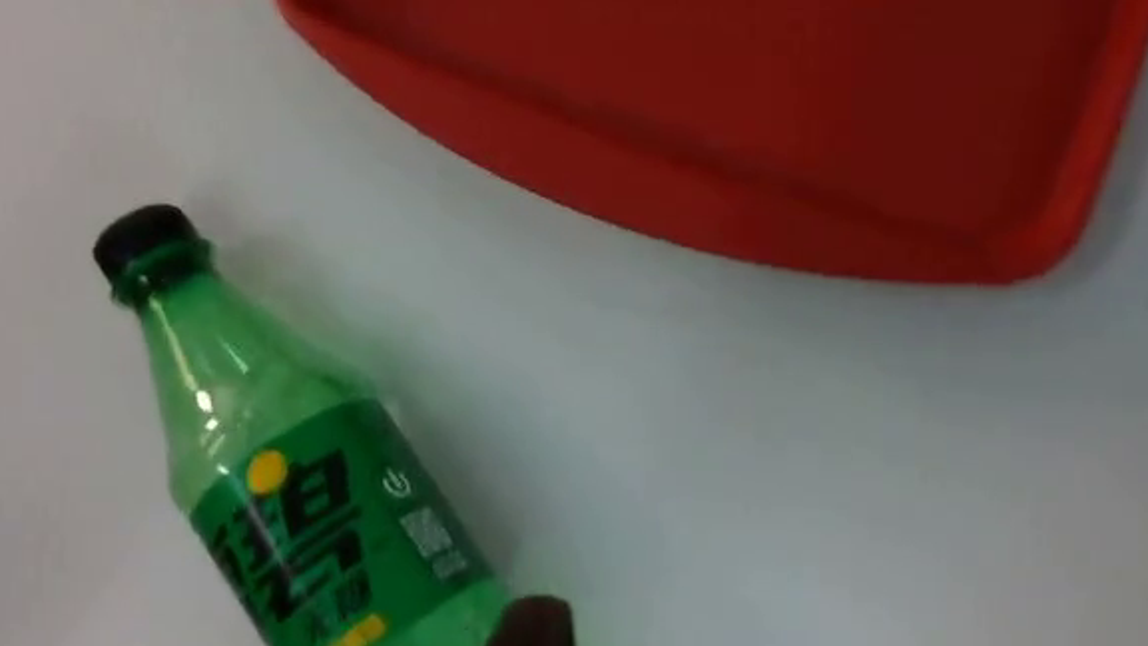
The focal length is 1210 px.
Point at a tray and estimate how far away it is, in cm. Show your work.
Pixel: (748, 34)
Endpoints: (325, 58), (1143, 58)
Size in pixels = 1143 - 325 = 818 px
Physical size ≈ 23.8 cm
Depth = focal length * physical size / size in pixels = 1210 * 23.8 / 818 = 35.2 cm
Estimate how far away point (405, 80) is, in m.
0.372
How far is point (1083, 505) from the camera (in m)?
0.337
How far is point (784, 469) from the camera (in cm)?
35.1
